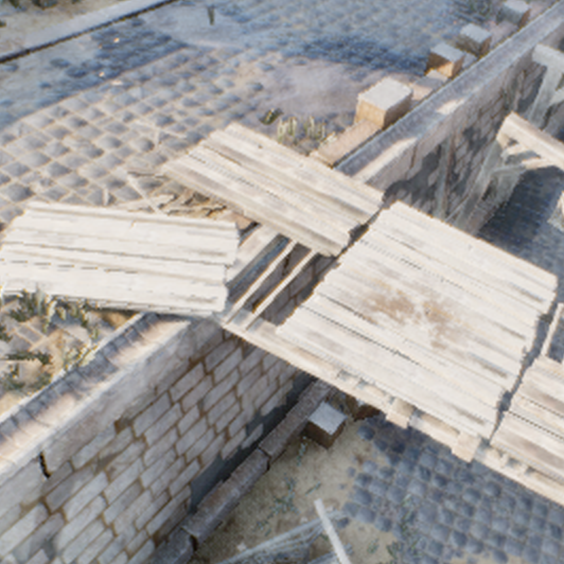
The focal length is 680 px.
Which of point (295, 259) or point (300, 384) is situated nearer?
point (295, 259)

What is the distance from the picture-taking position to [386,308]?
6.37m

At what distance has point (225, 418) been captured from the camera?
7883 millimetres

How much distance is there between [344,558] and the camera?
6.17 m

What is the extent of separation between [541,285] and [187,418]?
399 cm

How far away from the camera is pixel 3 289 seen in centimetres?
622

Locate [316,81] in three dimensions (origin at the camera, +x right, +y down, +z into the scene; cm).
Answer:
(55, -266, 979)

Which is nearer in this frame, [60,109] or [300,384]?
[60,109]

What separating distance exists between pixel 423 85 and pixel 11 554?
303 inches

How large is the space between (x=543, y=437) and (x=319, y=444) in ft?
14.3

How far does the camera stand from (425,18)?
11.8 metres

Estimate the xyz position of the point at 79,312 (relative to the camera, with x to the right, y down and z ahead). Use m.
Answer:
(-1.65, 0.31, 6.06)

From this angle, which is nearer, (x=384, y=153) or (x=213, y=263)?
(x=213, y=263)

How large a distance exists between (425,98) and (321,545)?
621cm

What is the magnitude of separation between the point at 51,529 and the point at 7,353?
5.17 ft

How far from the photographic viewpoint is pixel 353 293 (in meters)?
6.49

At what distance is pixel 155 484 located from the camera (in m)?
7.15

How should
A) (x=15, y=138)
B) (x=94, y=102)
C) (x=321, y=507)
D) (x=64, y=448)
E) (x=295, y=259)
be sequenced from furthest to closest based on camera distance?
(x=94, y=102), (x=15, y=138), (x=295, y=259), (x=321, y=507), (x=64, y=448)

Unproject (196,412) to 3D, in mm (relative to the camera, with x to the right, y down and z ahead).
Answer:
(-879, 1419, 7322)

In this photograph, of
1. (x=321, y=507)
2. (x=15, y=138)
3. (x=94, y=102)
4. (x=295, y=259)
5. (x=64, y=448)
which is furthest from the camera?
(x=94, y=102)

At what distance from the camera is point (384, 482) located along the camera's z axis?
8.99m

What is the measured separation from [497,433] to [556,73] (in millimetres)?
8122

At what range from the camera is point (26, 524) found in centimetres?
578
